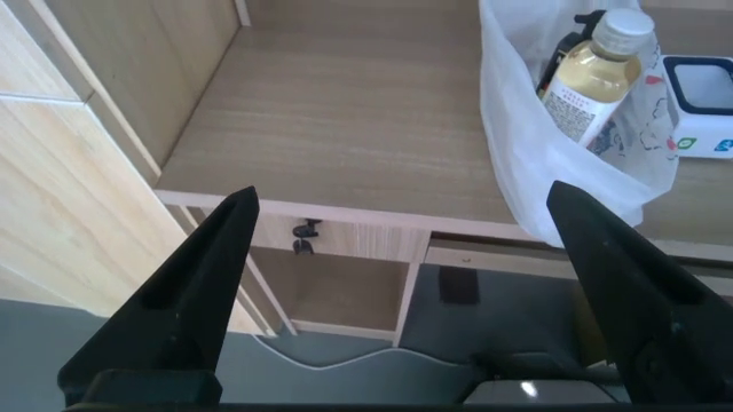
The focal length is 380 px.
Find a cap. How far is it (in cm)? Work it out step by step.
Position in the image: (624, 29)
Edges: (602, 18), (644, 43)
Apparent span = √((644 − 602)² + (43 − 18)²) = 49 px
Actual span ≈ 3.7 cm
Distance = focal length × actual span ÷ apparent span = 380 × 3.7 ÷ 49 = 28.7 cm
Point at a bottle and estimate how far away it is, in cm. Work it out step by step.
Position in the image: (599, 70)
Edges: (572, 50), (628, 90)
Apparent span = √((628 − 572)² + (90 − 50)²) = 69 px
Actual span ≈ 5.9 cm
Distance = focal length × actual span ÷ apparent span = 380 × 5.9 ÷ 69 = 32.5 cm
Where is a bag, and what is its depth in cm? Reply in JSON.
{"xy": [627, 177], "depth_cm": 29.8}
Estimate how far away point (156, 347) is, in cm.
7.4
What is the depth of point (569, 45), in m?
0.408
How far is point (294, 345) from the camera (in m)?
1.024
